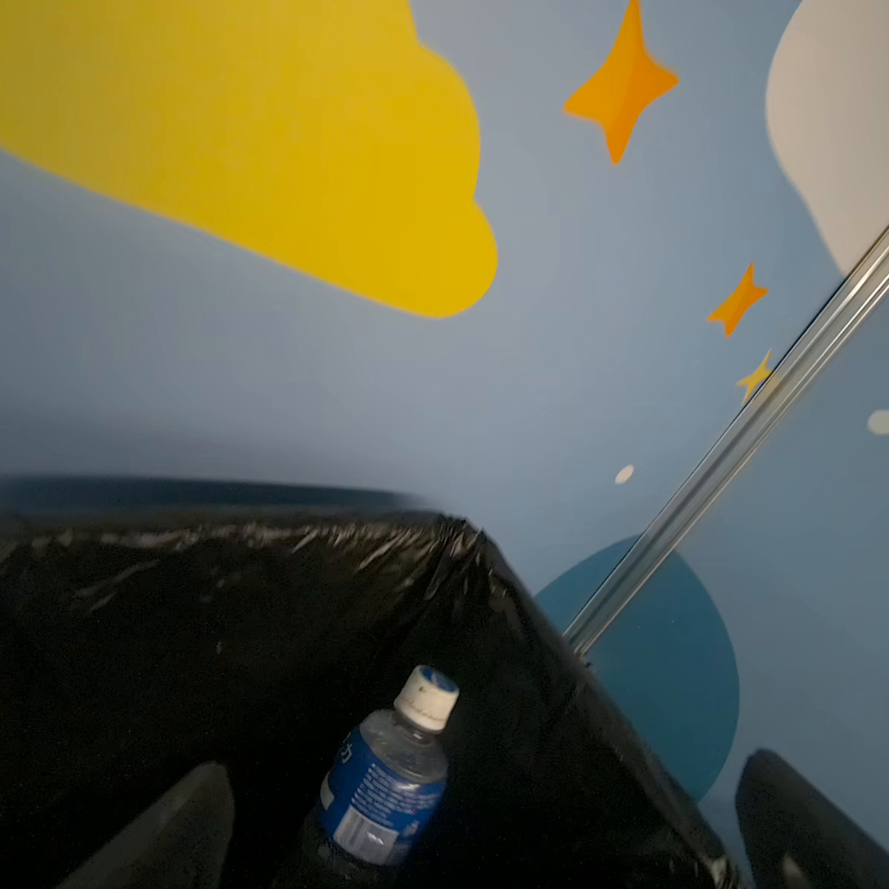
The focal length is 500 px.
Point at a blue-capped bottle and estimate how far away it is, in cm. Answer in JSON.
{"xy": [381, 789], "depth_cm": 28.6}
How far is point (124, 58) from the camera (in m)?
0.16
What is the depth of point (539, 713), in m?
0.30
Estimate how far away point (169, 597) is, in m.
0.23
